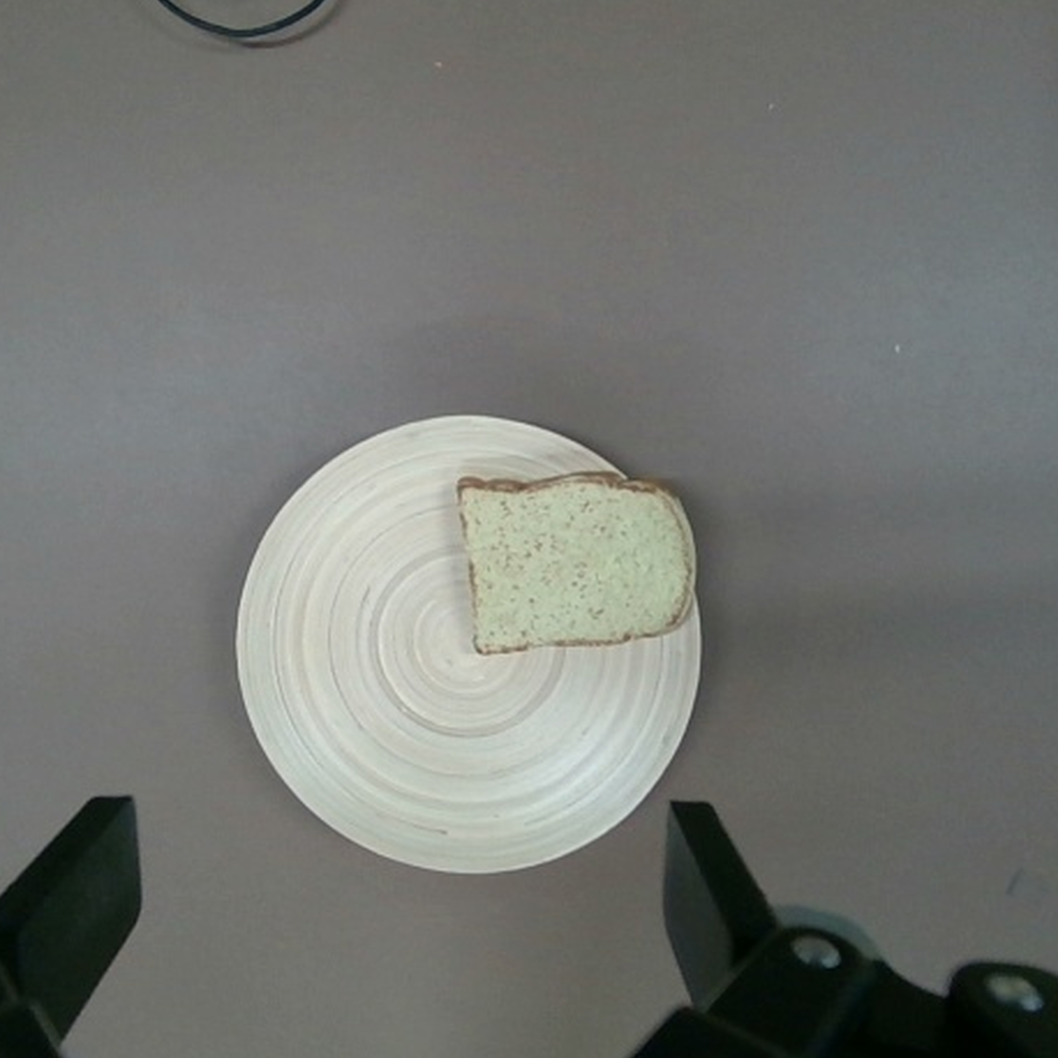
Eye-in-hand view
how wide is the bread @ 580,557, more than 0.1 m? yes
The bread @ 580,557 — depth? 0.566 m
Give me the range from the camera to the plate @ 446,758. 0.614 m
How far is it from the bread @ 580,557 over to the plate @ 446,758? 0.171 m
